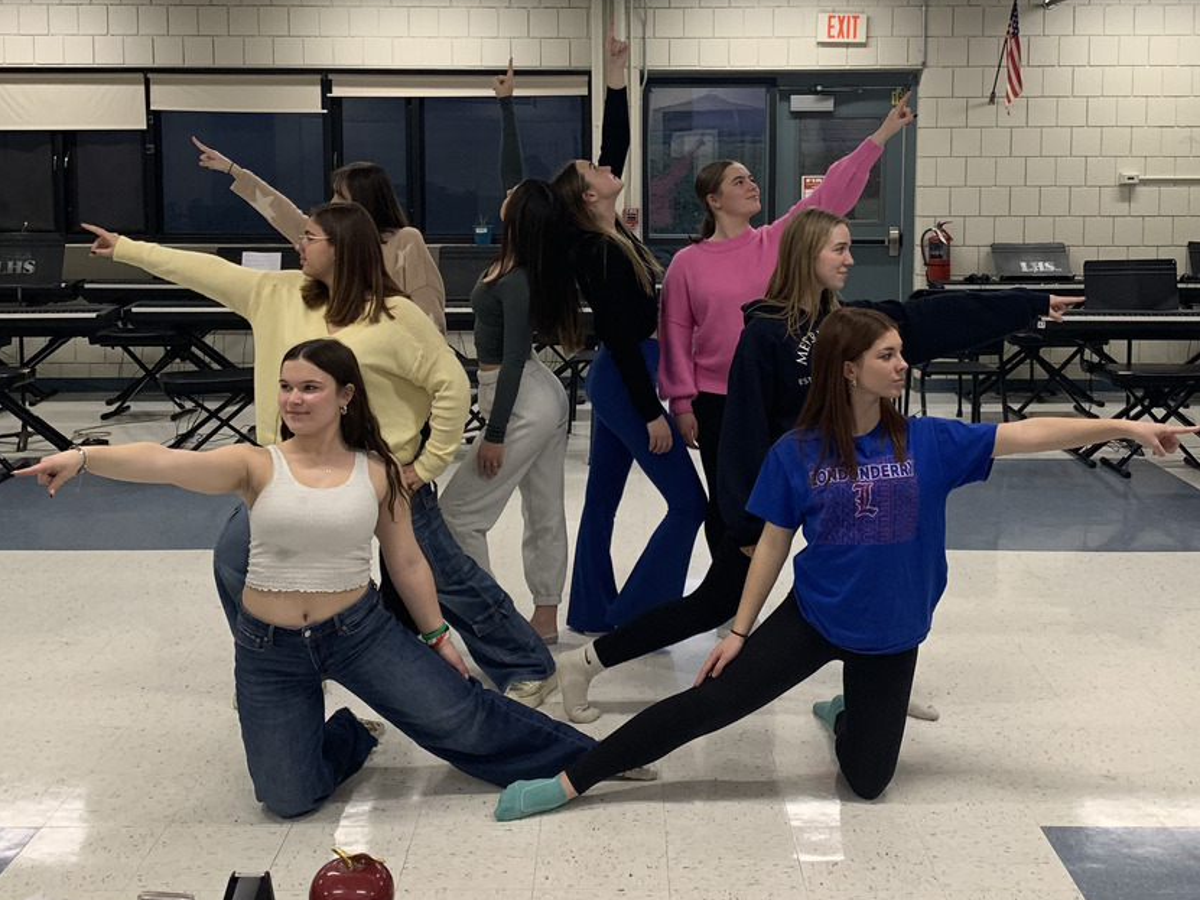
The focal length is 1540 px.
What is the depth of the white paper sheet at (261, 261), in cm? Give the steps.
Edge pixels: (241, 260), (281, 261)
Actual size ≈ 22.7 cm
Size in the image = sqrt((281 - 241)^2 + (261 - 260)^2) = 40 px
Distance from the camera = focal length * actual size / size in the image = 1540 * 22.7 / 40 = 874.0 cm
